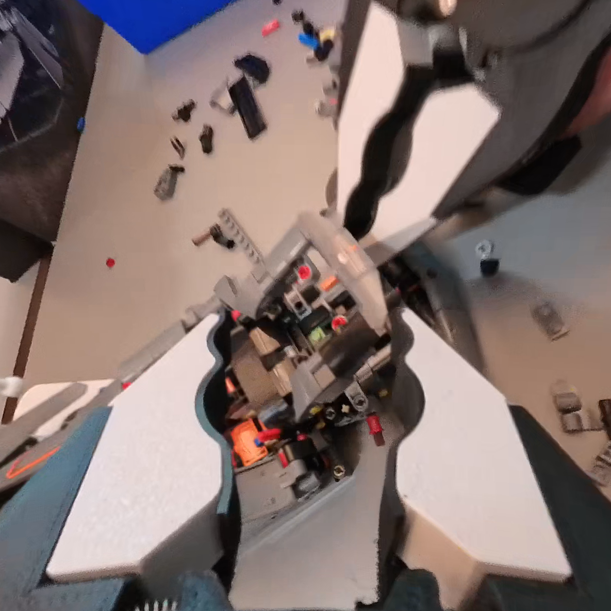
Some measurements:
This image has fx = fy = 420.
How far does the camera sit from point <184, 158> (mm)? Leave out the unit.
Answer: 373
Estimate depth: point <322, 397>. [mm] Leave out the unit.
Answer: 171
How much distance separates the camera from point <145, 279> (mm)? Leave out the unit.
Answer: 344
Check: point <528, 354> nearer than 90 millimetres to camera?
Answer: no
Depth ordering question: point <111, 106> in front of point <163, 375> relative to the camera?
Answer: no
